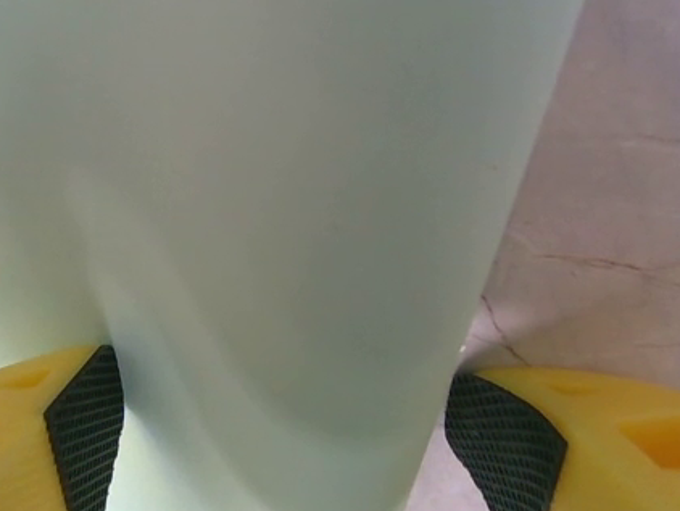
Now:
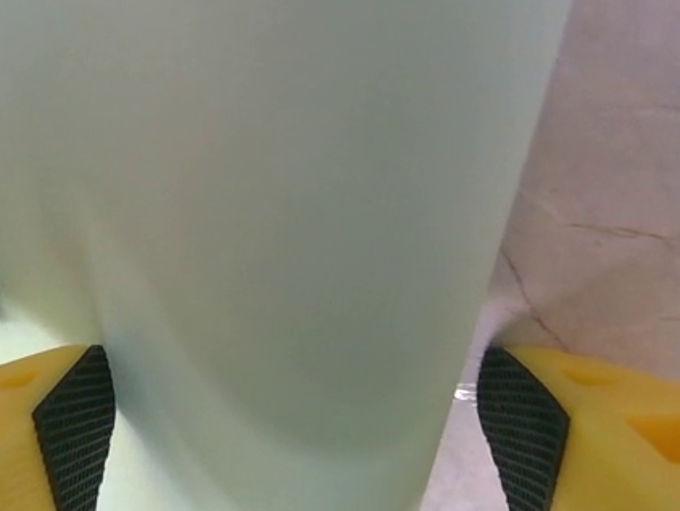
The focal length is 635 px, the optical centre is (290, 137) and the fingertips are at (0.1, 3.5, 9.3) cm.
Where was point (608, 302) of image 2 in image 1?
[585, 332]
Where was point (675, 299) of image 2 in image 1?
[651, 327]
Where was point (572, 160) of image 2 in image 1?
[548, 189]
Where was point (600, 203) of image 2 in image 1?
[576, 235]
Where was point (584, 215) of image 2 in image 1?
[559, 246]
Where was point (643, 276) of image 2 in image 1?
[619, 305]
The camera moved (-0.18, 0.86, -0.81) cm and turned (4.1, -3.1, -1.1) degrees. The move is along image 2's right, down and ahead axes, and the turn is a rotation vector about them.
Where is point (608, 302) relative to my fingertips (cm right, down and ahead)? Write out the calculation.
In image 1: (585, 332)
Lens distortion: small
Without the rotation = (585, 332) rotated by (-4.1, 3.1, 1.1) degrees = (632, 395)
Disparity in y = 395 - 302 = 93 px
Pixels from centre = 395 - 137 = 258 px
Depth = (focal length * move down - pixels from centre * move ahead) / disparity = (635 * 0.86 - 258 * (-0.81)) / 93 = (546.1 - (-208.98)) / 93 = 755.08 / 93 = 8.1 cm
Right of the camera = (x - centre x) * depth / focal length = (608 - 290) * 8.1 / 635 = 4.1 cm
Down from the camera = (y - centre y) * depth / focal length = (302 - 137) * 8.1 / 635 = 2.1 cm
From the fingertips = (right, down, depth) - fingertips = (4.1, 2.1, 8.1) - (0.1, 3.5, 9.3) = (4.0, -1.4, -1.2) cm
Between the fingers? maybe
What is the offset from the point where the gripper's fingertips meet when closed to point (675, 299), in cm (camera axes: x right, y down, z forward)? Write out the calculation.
In image 1: (651, 327)
Lens distortion: small
Without the rotation = (651, 327) rotated by (-4.1, 3.1, 1.1) degrees = (704, 393)
Disparity in y = 393 - 299 = 94 px
Pixels from centre = 393 - 137 = 256 px
Depth = (focal length * move down - pixels from centre * move ahead) / disparity = (635 * 0.86 - 256 * (-0.81)) / 94 = (546.1 - (-207.36)) / 94 = 753.46 / 94 = 8.0 cm
Right of the camera = (x - centre x) * depth / focal length = (675 - 290) * 8.0 / 635 = 4.9 cm
Down from the camera = (y - centre y) * depth / focal length = (299 - 137) * 8.0 / 635 = 2.0 cm
From the fingertips = (right, down, depth) - fingertips = (4.9, 2.0, 8.0) - (0.1, 3.5, 9.3) = (4.8, -1.5, -1.3) cm
Between the fingers? maybe
